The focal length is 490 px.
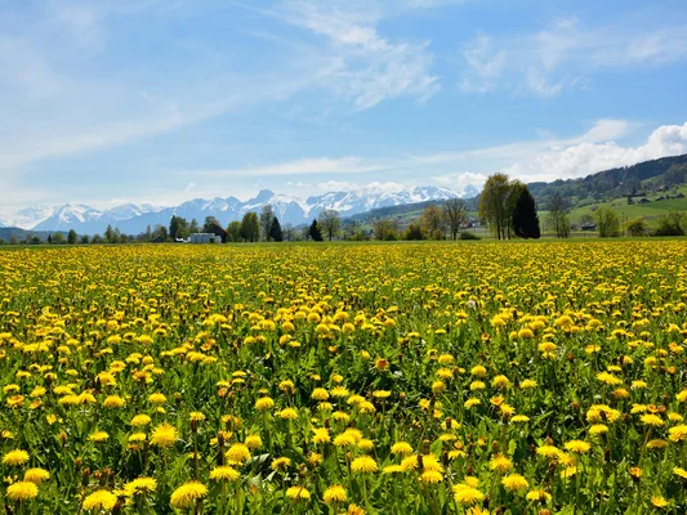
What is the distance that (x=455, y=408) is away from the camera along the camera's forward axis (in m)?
4.60

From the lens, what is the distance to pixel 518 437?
153 inches

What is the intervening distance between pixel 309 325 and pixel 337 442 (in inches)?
137

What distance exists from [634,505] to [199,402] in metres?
3.56

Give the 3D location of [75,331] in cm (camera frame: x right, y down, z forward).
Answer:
(-371, 103, 680)

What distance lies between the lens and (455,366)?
4.98m

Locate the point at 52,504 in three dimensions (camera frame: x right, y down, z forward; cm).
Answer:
(-177, 150, 299)

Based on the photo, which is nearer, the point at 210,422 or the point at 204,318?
the point at 210,422

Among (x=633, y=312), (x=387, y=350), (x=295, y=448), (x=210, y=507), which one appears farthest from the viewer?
(x=633, y=312)

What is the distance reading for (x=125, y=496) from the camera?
2.85 meters

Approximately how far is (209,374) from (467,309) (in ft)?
14.9

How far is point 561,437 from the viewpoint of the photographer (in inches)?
160

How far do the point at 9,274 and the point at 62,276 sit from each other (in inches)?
62.9

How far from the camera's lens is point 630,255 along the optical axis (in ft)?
61.7

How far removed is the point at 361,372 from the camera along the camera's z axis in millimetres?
5322

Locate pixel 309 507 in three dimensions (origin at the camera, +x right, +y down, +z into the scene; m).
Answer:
(-0.20, 1.53, 3.01)

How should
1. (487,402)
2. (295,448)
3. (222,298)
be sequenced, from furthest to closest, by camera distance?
1. (222,298)
2. (487,402)
3. (295,448)

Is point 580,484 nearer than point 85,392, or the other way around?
point 580,484

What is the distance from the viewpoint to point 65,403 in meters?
4.03

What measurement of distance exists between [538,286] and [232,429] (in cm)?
820

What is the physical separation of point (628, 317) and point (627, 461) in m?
4.23

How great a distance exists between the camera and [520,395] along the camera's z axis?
4522 mm

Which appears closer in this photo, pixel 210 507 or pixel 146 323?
pixel 210 507
